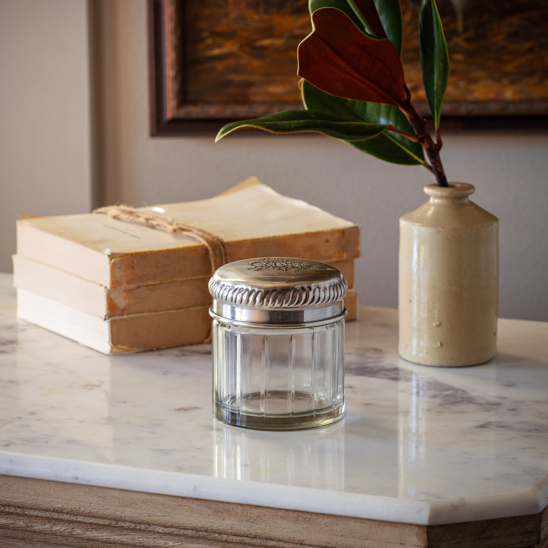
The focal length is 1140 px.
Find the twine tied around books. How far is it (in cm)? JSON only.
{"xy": [174, 229], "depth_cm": 78.5}
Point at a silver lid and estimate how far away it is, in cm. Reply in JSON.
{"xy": [278, 291], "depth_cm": 60.4}
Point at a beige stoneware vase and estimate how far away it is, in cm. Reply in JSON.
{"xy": [448, 279], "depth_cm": 71.4}
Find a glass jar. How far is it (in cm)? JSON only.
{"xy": [278, 342], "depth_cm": 61.6}
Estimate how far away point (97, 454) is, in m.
0.58
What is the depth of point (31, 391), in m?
0.68
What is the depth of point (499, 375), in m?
0.71
